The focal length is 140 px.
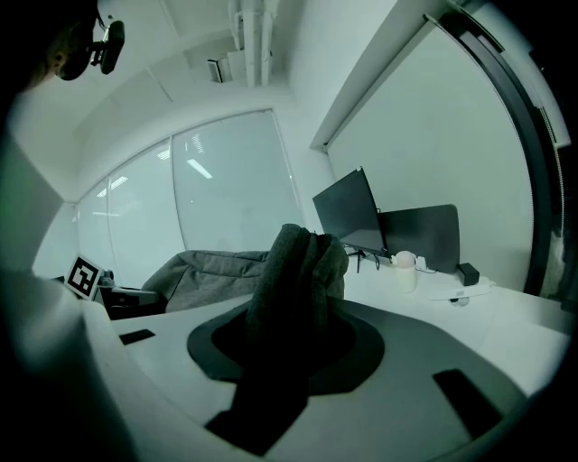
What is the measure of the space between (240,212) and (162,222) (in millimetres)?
793

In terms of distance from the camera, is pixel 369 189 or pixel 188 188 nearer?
pixel 369 189

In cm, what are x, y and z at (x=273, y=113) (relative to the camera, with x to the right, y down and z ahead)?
(-17.0, -118.8, 116.5)

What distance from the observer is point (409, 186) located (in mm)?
534

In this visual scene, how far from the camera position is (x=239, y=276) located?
0.254 meters

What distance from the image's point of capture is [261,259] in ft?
0.873

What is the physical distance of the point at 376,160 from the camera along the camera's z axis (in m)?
0.695

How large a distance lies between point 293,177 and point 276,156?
26.1 centimetres

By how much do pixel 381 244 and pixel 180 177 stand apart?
159.7cm

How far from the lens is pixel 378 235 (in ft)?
1.542

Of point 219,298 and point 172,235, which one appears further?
point 172,235

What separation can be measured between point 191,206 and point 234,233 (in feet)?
1.582

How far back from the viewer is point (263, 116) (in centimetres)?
115.2

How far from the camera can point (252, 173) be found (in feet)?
3.799

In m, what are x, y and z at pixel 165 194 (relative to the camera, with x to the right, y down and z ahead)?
(-1.172, -0.315, 1.010)

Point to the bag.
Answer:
(293, 271)

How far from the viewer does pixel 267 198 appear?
3.891ft

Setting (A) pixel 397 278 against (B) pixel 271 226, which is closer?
(A) pixel 397 278
